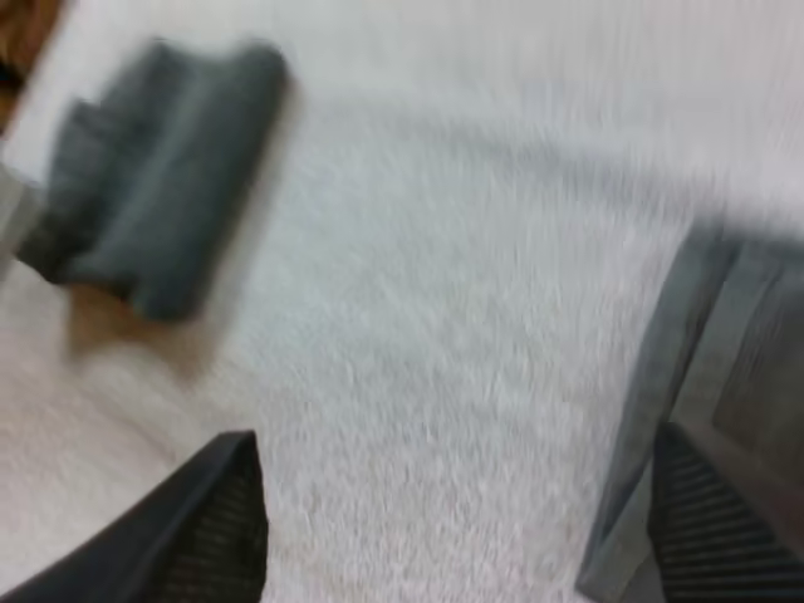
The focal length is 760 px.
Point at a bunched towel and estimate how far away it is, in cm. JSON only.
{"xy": [165, 175], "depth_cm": 43.1}
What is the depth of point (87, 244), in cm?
44.8
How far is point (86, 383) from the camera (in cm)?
47.1
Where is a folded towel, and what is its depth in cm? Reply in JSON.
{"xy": [730, 352], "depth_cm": 29.9}
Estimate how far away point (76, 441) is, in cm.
46.2
